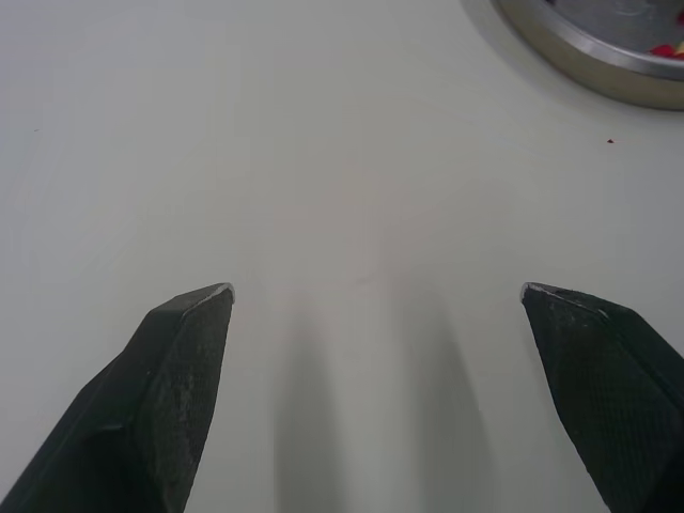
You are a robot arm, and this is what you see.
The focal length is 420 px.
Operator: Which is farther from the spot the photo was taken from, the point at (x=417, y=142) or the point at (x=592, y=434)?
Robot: point at (x=417, y=142)
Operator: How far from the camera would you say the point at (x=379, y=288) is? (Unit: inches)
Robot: 5.8
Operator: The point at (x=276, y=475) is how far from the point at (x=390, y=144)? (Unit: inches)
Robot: 5.0
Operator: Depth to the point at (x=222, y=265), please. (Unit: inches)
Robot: 6.2
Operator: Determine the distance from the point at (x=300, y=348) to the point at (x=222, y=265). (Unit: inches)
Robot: 1.8
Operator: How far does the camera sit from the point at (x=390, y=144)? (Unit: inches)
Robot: 6.8
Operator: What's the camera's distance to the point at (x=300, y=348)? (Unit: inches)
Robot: 5.5
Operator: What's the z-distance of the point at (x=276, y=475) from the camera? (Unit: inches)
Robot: 4.8
